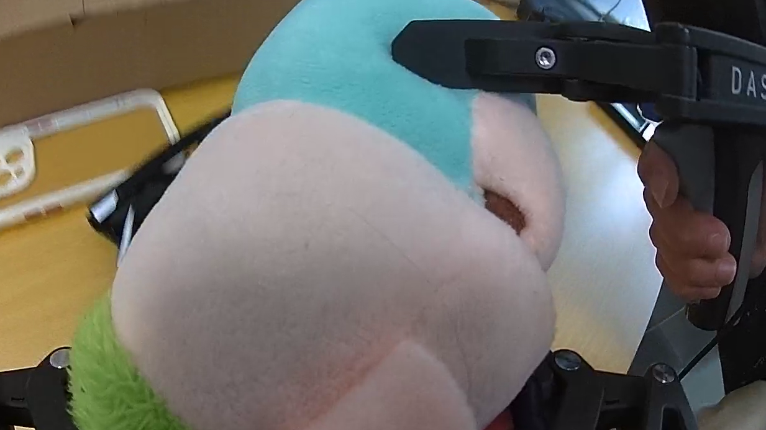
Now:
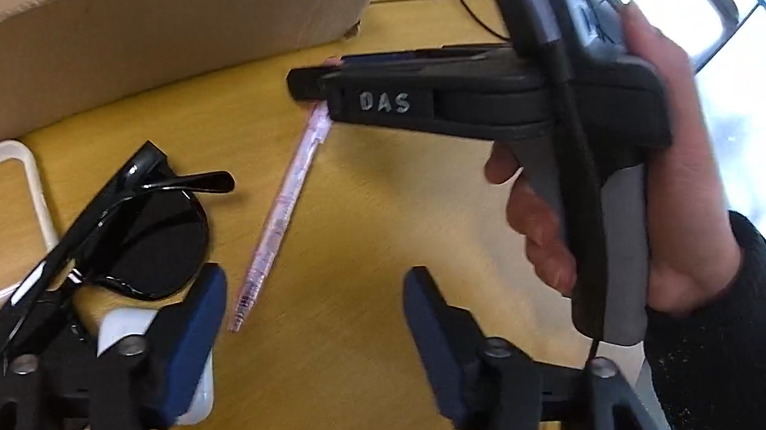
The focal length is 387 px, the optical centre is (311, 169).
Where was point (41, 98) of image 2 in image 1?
[178, 62]
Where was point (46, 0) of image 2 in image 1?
out of view
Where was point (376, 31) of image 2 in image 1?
hidden
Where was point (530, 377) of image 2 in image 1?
on the gripper
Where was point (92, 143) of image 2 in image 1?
[208, 100]
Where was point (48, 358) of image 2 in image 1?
hidden
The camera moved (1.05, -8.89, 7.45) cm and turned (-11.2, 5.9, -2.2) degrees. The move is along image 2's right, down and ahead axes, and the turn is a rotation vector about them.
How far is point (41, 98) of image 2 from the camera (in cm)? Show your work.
Same point in image 1: (178, 62)
Lens distortion: too large to triangulate
Depth ≈ 13.9 cm
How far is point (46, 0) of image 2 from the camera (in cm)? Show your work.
Same point in image 1: out of view, so can't triangulate
Depth ≈ 9.8 cm
